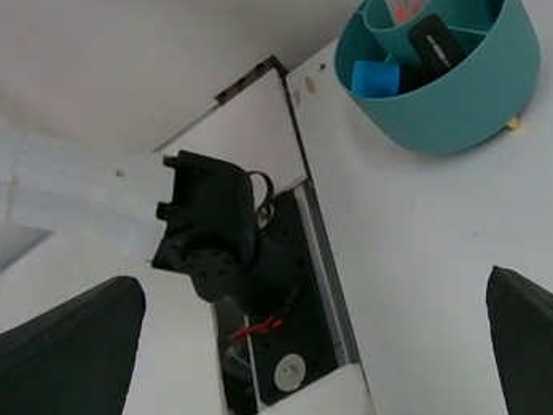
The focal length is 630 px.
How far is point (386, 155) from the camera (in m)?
0.560
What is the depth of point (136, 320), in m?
0.144
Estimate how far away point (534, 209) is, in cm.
44.6
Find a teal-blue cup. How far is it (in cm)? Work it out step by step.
Location: (469, 104)
Opposite edges: (354, 100), (527, 13)
Size in the image = sqrt((527 - 354)^2 + (100 - 13)^2) = 194 px
Actual size: about 13.9 cm
Depth = focal length * actual size / size in the image = 630 * 13.9 / 194 = 45.1 cm
